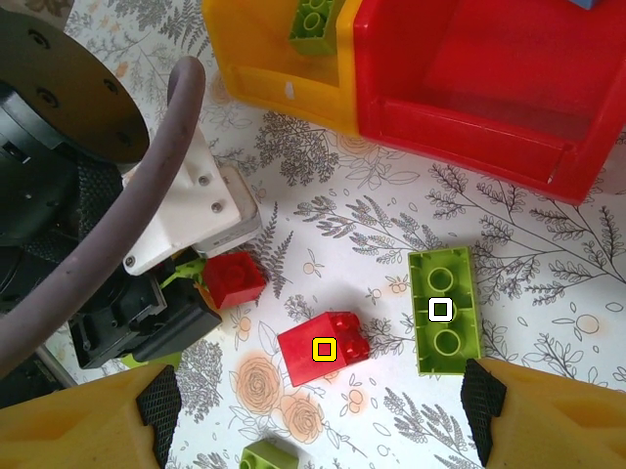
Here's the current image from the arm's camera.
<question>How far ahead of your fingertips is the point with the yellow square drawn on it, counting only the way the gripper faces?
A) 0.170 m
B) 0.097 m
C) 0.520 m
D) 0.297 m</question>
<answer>B</answer>
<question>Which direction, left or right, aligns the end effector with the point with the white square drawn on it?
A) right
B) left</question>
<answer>A</answer>
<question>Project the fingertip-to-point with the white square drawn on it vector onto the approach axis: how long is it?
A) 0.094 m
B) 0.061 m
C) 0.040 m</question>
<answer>A</answer>
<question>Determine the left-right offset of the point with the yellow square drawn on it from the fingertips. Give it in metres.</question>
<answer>Right by 0.004 m</answer>
